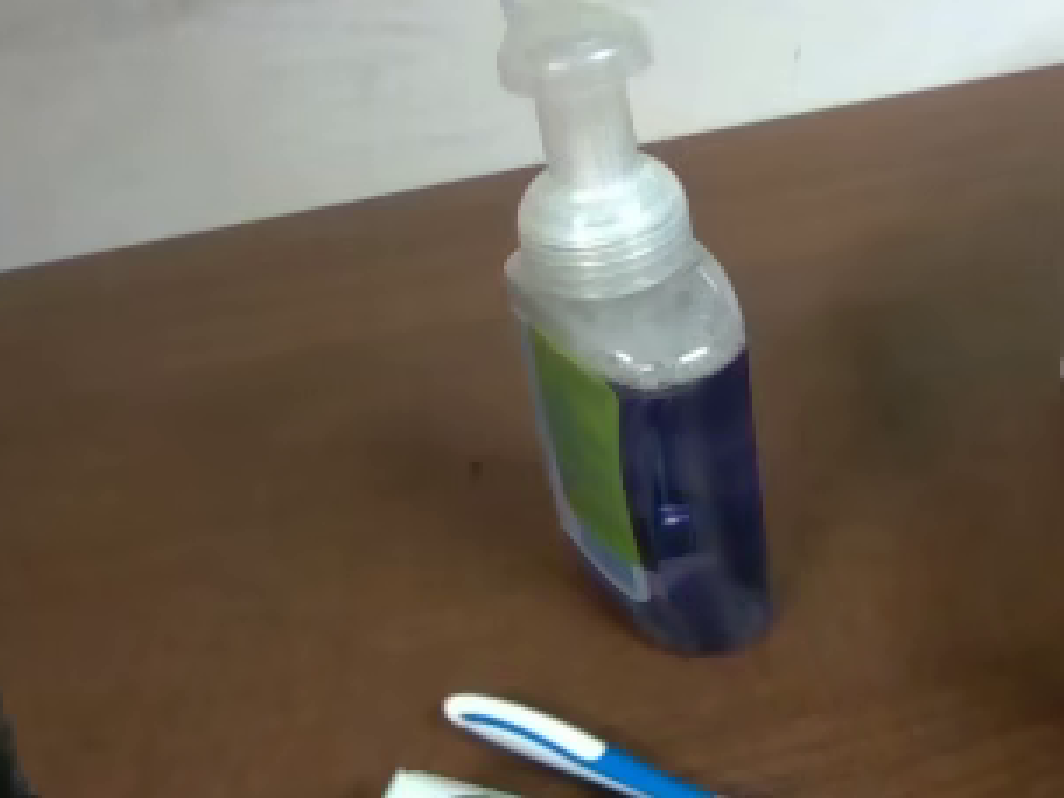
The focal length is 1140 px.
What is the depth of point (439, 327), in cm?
49.8
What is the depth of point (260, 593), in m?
0.374
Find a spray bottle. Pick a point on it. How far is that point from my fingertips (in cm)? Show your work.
Where the fingertips would meet: at (570, 741), depth: about 9.5 cm
Spray bottle: at (635, 337), depth: about 26.3 cm
Ahead = object depth - fingertip depth = 26.3 - 9.5 = 16.8 cm
Right of the fingertips: about 1.3 cm
Down from the fingertips: about -3.4 cm
Distance = sqrt(ahead^2 + right^2 + down^2) = sqrt(16.8^2 + 1.3^2 + (-3.4)^2) = 17.2 cm
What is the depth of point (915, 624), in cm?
31.4
